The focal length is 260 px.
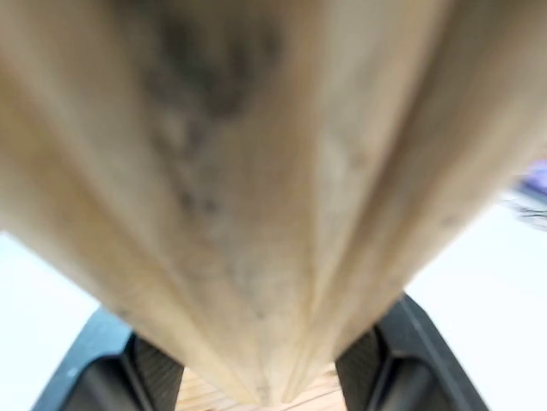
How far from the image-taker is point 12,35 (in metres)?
0.033

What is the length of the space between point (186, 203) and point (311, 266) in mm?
25

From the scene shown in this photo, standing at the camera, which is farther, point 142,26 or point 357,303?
point 357,303

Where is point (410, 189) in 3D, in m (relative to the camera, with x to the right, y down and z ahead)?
(0.023, -0.003, 0.045)

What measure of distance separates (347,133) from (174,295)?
0.144 ft

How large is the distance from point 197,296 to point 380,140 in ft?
0.144

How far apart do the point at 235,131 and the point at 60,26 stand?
25 mm

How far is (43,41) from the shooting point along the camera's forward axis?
0.034m

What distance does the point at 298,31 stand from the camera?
0.034 metres

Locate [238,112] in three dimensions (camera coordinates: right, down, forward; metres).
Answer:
(-0.005, -0.013, 0.036)

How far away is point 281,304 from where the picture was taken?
5.2 cm

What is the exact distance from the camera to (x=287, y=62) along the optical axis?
0.035 metres

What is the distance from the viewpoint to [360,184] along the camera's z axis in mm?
43

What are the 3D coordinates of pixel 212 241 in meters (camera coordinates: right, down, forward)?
(-0.011, 0.006, 0.045)

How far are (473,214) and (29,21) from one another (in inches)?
3.10

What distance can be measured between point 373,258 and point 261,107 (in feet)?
0.113

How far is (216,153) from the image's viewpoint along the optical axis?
38 millimetres

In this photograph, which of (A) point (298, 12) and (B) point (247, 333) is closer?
(A) point (298, 12)

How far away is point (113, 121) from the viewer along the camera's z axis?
0.037m

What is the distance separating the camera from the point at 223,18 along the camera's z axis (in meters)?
0.033

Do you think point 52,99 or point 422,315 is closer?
point 52,99
